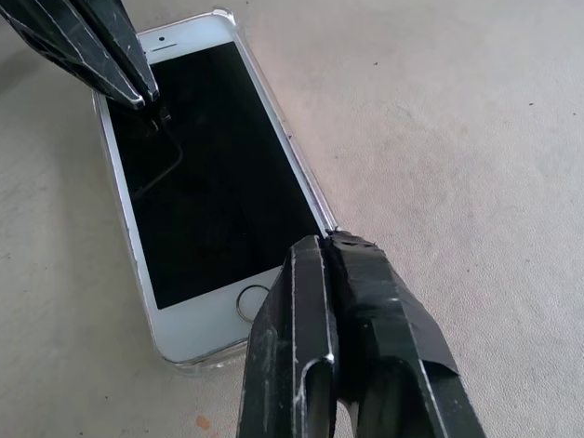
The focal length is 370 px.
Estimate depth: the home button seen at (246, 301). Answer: Around 9.5 cm.
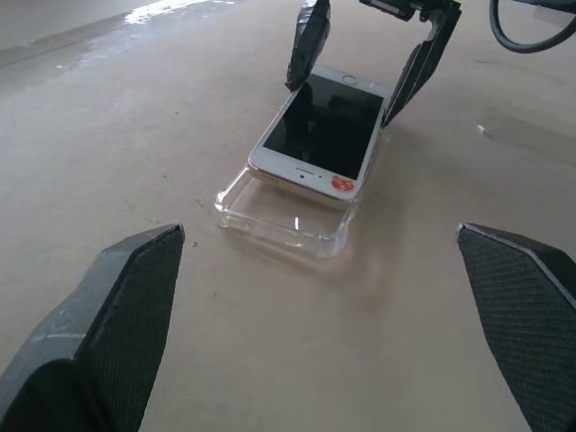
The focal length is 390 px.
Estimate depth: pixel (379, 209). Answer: Around 18.8 cm.
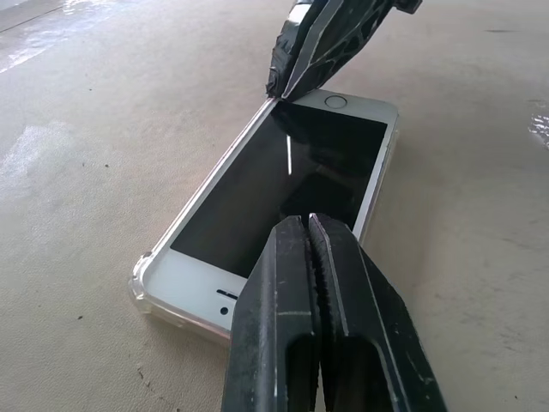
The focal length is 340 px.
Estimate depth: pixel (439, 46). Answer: Around 21.7 cm.
